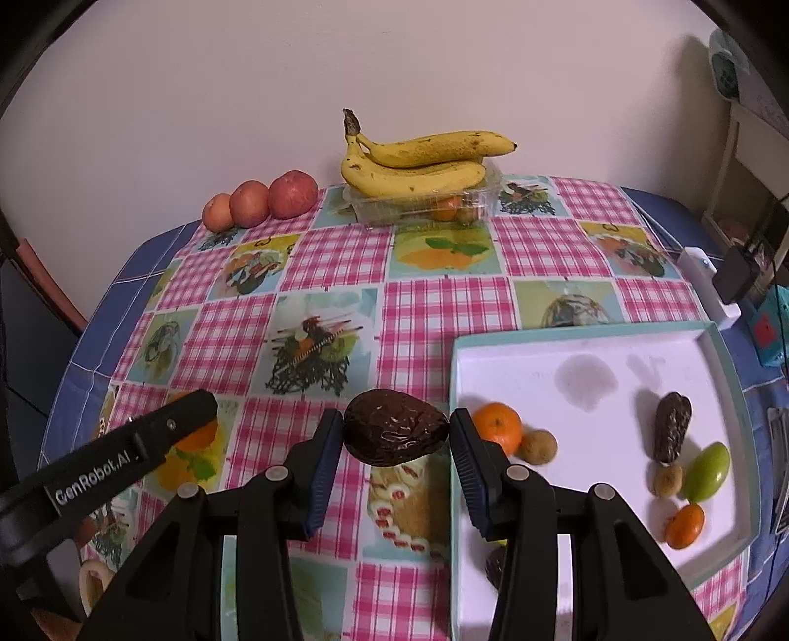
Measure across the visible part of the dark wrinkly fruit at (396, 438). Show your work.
Physical size ≈ 3.2 cm
Edges: (396, 390), (396, 466)
Size in the image = 466 − 390 = 76 px
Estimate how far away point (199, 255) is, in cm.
41.4
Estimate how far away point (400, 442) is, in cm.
11.3
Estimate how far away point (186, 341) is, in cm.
30.8
